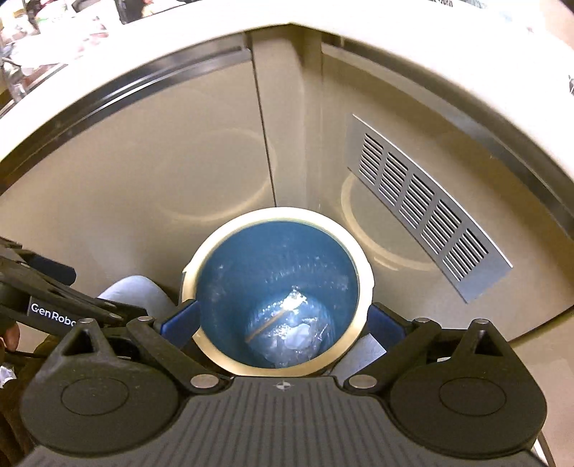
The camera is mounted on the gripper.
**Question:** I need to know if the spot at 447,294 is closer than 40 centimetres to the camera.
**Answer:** Yes

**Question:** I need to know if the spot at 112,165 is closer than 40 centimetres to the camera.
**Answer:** Yes

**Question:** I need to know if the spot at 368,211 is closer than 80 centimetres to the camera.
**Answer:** Yes

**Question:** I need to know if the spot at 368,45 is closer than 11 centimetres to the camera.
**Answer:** No

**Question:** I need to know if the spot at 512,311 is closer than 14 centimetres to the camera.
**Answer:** No

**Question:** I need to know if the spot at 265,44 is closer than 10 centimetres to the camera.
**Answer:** No

